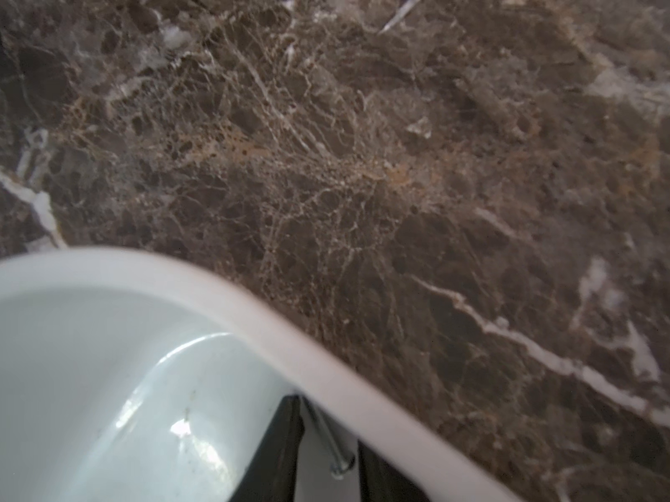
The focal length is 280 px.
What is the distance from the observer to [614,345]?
0.352ft

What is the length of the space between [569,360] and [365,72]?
0.429ft

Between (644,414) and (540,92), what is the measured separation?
0.391ft

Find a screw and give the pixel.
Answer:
(333, 438)

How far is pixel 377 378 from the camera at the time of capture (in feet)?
0.340

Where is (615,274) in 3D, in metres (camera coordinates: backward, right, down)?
(-0.111, 0.106, 0.008)

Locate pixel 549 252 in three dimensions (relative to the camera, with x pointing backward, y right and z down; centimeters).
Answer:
(-11.1, 8.2, 0.1)

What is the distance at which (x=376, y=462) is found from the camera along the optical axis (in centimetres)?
6.7

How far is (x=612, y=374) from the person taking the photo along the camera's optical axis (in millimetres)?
106

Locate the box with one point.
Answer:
(230, 299)

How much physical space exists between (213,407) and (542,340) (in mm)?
121

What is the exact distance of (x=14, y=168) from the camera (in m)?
0.111

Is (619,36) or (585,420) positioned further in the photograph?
(619,36)

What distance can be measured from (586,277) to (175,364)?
0.154 metres

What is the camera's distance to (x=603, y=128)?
0.390ft

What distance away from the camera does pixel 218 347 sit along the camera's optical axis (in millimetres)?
98

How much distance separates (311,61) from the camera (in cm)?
12.0
